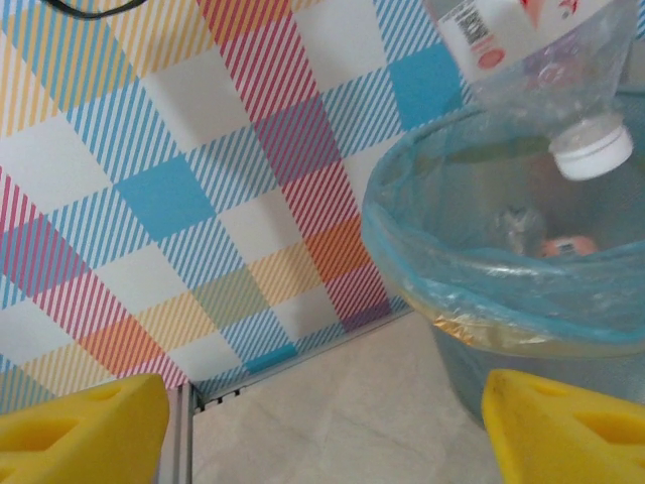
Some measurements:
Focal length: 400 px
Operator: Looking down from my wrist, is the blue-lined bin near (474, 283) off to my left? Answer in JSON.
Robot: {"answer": false}
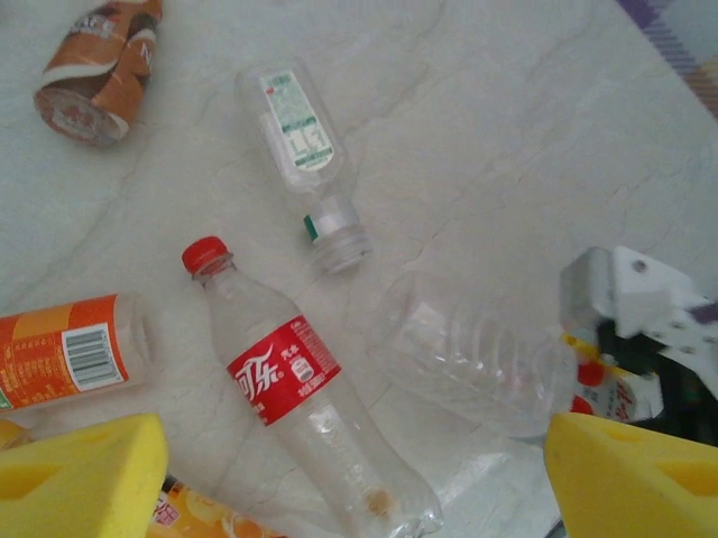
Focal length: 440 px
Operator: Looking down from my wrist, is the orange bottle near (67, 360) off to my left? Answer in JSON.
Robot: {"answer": true}
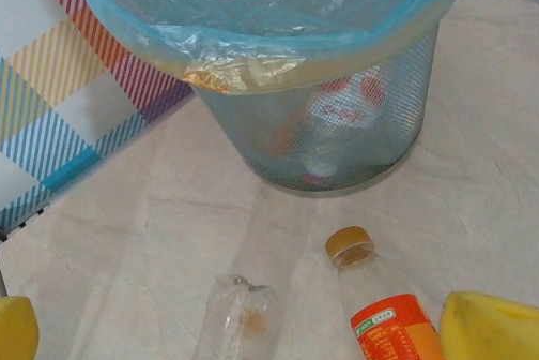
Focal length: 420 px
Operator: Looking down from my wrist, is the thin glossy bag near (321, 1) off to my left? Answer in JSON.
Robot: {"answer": false}
